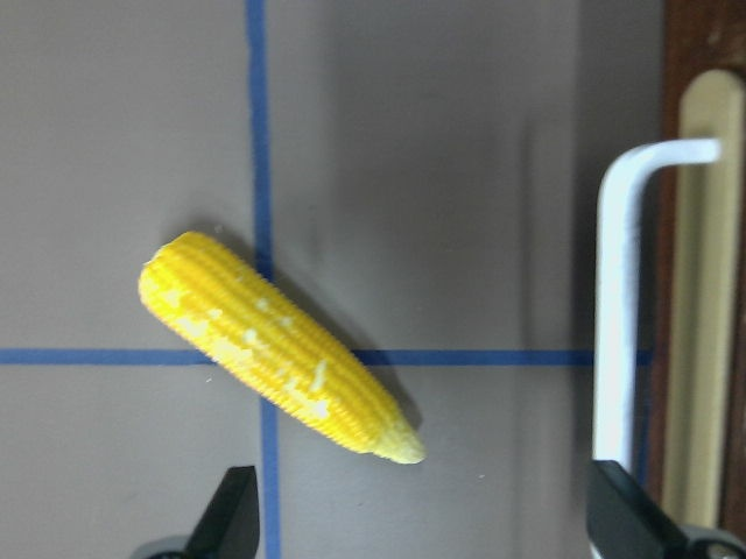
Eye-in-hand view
Tell me how long the corn is, end to end.
a: 51 millimeters
b: 185 millimeters
c: 97 millimeters
b
